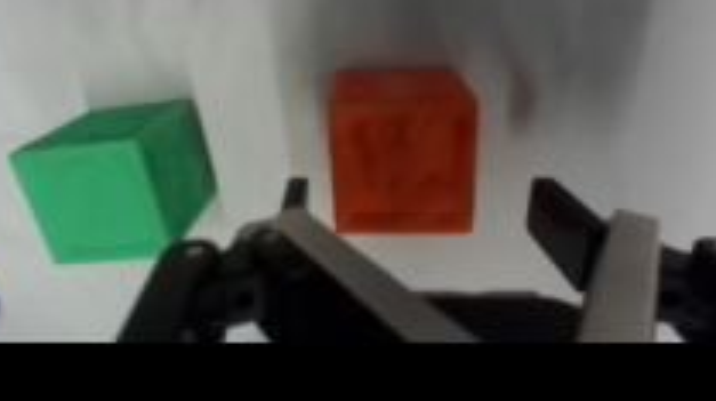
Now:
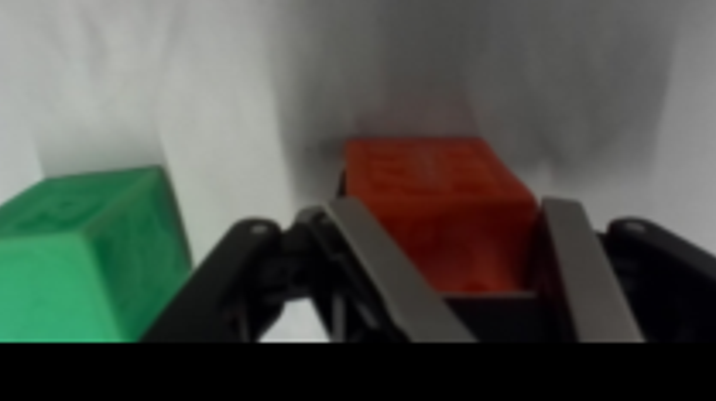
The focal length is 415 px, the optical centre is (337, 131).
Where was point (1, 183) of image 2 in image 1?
[50, 116]
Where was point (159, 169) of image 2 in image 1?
[188, 101]
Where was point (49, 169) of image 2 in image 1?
[92, 101]
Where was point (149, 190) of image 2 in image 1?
[180, 118]
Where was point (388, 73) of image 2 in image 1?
[385, 14]
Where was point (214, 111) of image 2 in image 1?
[235, 49]
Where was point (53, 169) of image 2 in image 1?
[95, 102]
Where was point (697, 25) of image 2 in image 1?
out of view
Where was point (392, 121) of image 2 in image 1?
[387, 57]
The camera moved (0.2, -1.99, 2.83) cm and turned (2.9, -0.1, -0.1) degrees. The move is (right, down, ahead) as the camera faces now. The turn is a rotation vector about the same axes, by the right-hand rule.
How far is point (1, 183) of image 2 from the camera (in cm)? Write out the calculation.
In image 1: (50, 116)
Lens distortion: small
Corrected for the turn = (50, 116) rotated by (-2.9, 0.1, 0.1) degrees = (51, 137)
Parallax in x = 51 - 1 = 50 px
Pixels from centre = 51 - 337 = -286 px
Depth = (focal length * move right - pixels from centre * move ahead) / parallax = (415 * 0.2 - (-286) * 2.83) / 50 = (83 - (-809.38)) / 50 = 892.38 / 50 = 17.8 cm
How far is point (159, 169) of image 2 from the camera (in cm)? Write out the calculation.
In image 1: (188, 101)
Lens distortion: small
Corrected for the turn = (188, 101) rotated by (-2.9, 0.1, 0.1) degrees = (189, 122)
Parallax in y = 122 - 169 = -47 px
Pixels from centre = 122 - 131 = -9 px
Depth = (focal length * move down - pixels from centre * move ahead) / parallax = (415 * (-1.99) - (-9) * 2.83) / (-47) = (-825.85 - (-25.47)) / (-47) = -800.38 / (-47) = 17.0 cm
